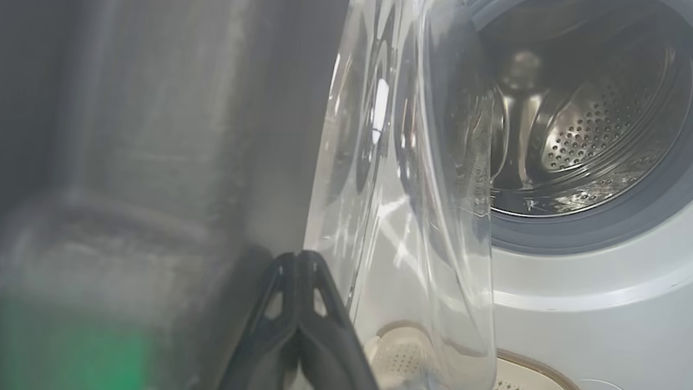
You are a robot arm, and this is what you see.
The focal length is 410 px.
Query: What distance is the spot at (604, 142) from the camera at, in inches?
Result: 19.0 inches
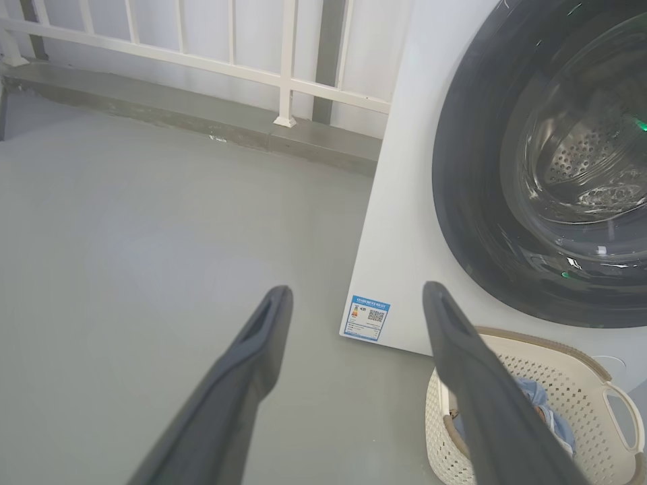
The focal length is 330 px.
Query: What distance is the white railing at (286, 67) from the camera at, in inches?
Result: 40.9 inches
